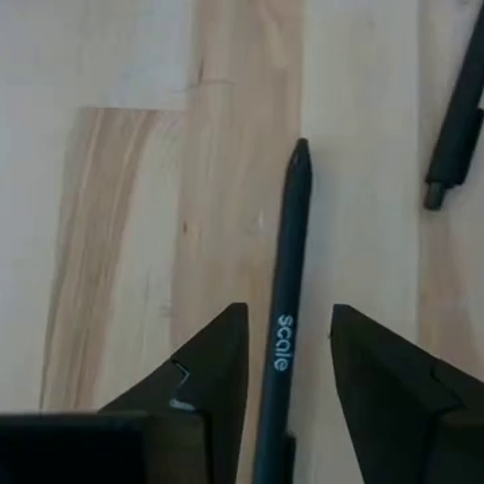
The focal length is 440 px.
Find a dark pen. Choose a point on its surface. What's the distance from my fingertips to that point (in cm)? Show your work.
Where the fingertips would meet: at (291, 323), depth ≈ 11.0 cm
Dark pen: at (464, 118), depth ≈ 15.8 cm
Ahead = object depth - fingertip depth = 15.8 - 11.0 = 4.8 cm
Right of the fingertips ≈ 6.8 cm
Down from the fingertips ≈ -6.6 cm
Straight-line distance = √(ahead² + right² + down²) = √(4.8² + 6.8² + (-6.6)²) = 10.6 cm
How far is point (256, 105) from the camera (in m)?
0.17
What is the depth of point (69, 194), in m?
0.16
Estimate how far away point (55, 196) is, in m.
0.16
